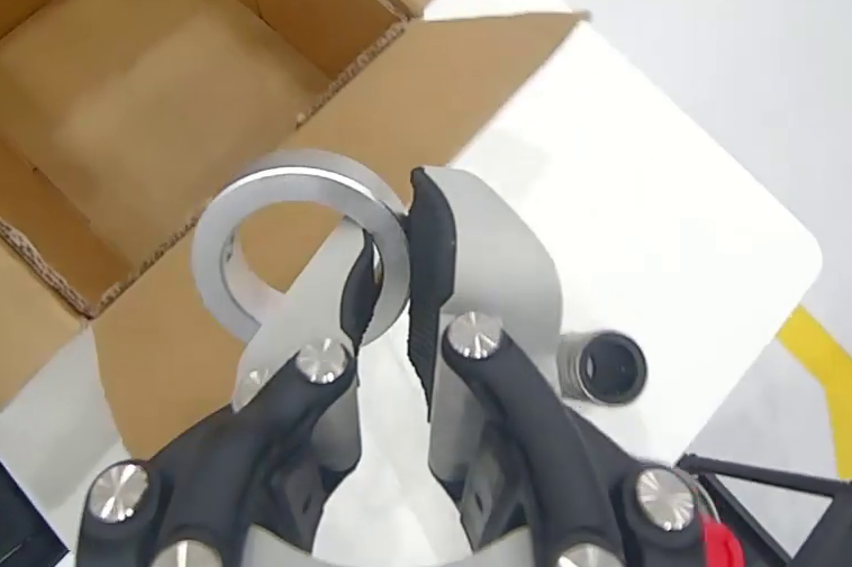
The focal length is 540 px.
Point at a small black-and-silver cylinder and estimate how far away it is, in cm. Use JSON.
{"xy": [604, 363], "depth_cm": 35.7}
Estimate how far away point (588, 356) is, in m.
0.35
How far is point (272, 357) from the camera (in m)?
0.09
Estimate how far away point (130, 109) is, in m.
0.43
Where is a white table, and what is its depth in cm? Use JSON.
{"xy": [698, 202], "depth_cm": 46.2}
